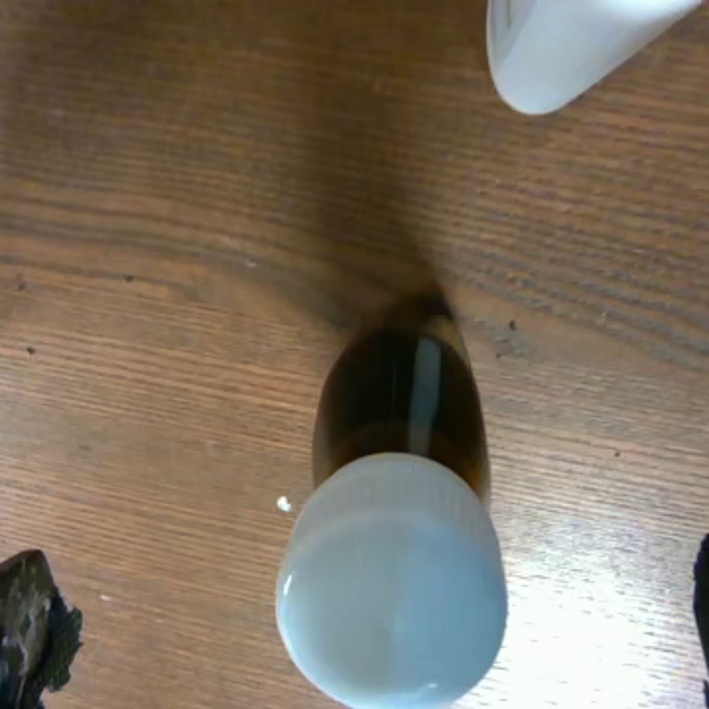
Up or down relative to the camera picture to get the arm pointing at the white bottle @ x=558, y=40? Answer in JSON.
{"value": "up"}
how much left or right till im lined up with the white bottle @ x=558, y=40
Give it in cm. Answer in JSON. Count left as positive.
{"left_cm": -3.4}
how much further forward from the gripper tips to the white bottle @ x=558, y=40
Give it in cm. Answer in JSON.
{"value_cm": 4.4}
